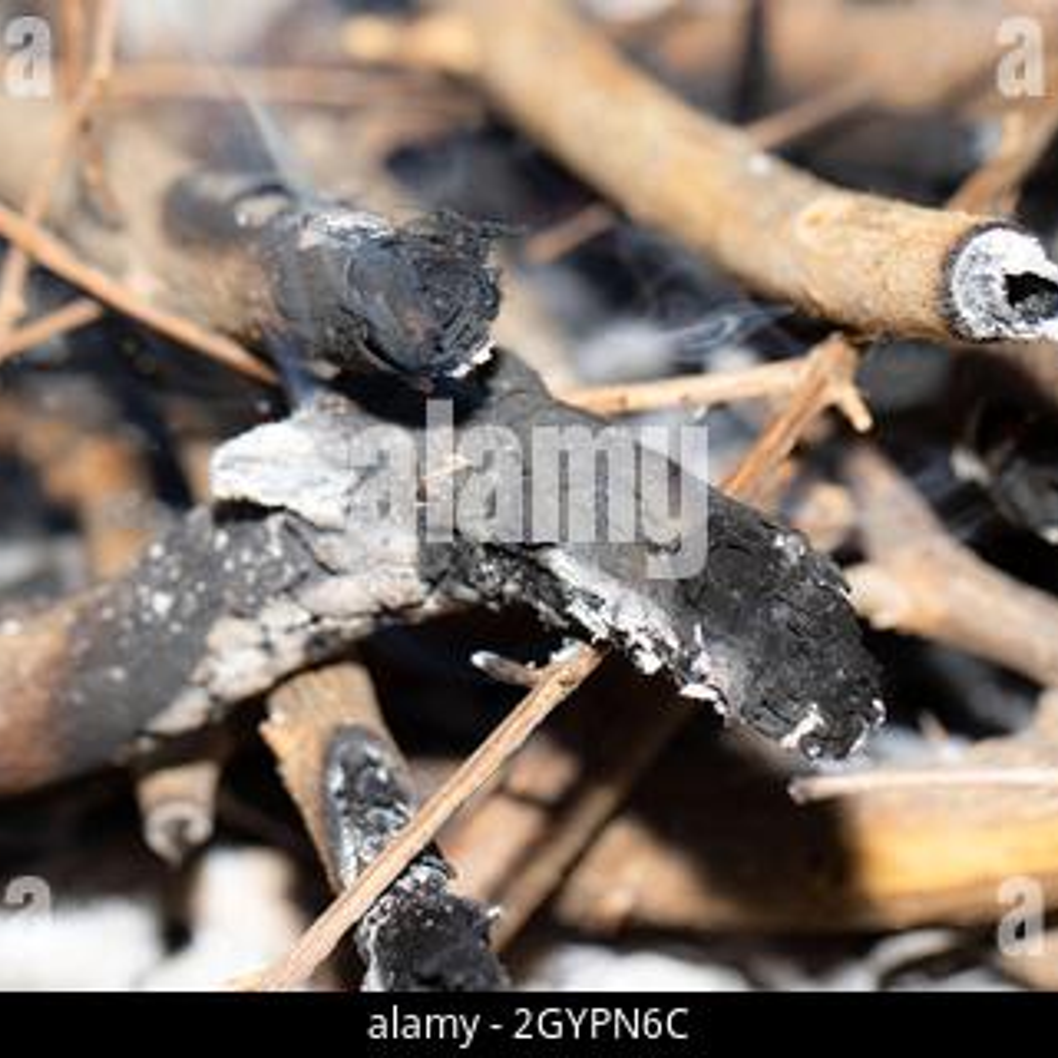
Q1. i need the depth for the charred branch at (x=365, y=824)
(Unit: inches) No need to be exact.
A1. Approx. 19 in

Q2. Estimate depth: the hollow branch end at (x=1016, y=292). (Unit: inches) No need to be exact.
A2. Approx. 17 in

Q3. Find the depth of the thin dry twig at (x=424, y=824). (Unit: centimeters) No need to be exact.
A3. Approx. 45 cm

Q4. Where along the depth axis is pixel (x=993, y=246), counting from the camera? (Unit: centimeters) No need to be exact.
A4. Approx. 44 cm

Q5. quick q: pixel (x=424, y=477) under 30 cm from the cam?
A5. Nope

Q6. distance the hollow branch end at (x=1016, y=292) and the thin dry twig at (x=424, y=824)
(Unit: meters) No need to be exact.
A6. Approx. 0.13 m

